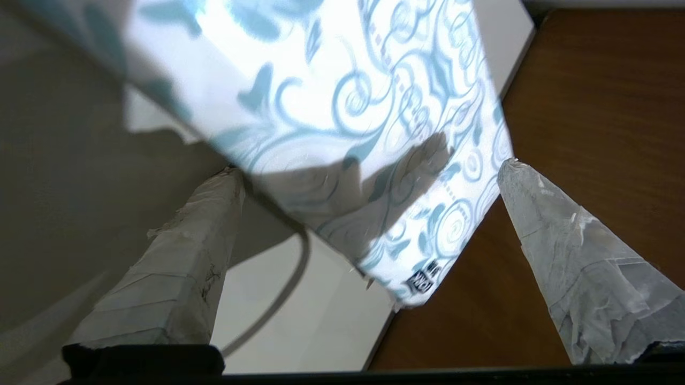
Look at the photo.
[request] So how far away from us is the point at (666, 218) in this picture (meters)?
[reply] 0.149 m
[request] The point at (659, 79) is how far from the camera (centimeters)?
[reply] 16.1 cm
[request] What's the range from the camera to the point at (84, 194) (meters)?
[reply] 0.091 m
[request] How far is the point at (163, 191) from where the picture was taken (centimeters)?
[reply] 10.5 cm
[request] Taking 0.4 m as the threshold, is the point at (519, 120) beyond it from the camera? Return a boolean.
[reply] False
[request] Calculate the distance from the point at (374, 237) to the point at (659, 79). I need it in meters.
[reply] 0.159 m
